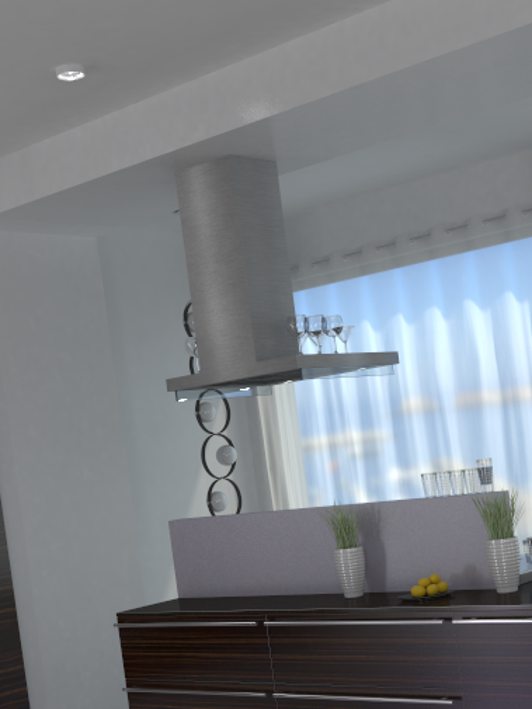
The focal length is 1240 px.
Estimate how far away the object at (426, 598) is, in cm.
578.7
